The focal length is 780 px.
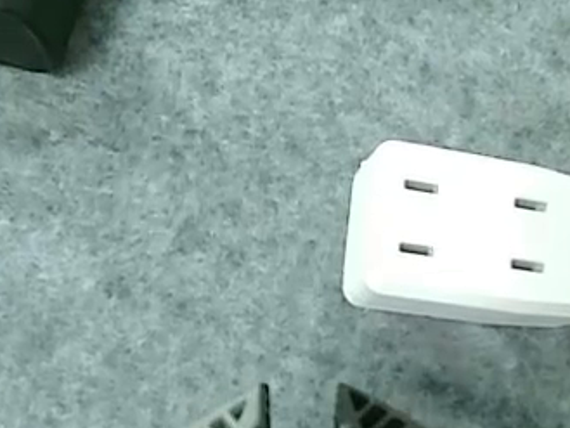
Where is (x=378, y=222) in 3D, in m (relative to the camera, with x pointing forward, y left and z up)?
(0.141, -0.017, -0.002)

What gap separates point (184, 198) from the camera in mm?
170

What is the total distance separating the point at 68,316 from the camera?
0.536 feet

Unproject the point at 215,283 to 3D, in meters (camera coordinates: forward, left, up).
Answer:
(0.165, 0.014, -0.015)

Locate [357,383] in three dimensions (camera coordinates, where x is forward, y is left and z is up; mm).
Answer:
(157, -15, -35)

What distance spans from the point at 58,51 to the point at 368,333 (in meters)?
0.089

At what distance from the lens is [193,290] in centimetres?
16.4

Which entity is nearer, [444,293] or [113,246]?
[444,293]

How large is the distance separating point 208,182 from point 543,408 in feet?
0.278

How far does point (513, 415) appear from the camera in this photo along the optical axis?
0.154 metres

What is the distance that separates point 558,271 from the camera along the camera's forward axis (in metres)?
0.143

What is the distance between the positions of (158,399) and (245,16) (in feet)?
0.285

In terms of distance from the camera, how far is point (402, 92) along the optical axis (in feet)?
0.577

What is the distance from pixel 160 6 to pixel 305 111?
4.1 centimetres

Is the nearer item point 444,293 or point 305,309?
point 444,293

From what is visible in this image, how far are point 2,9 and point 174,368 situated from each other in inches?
3.01

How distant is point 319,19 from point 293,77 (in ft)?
0.050

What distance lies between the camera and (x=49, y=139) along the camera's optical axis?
0.575ft

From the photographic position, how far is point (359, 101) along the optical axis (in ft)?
0.576

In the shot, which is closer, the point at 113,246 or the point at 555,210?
the point at 555,210

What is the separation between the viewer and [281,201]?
169mm
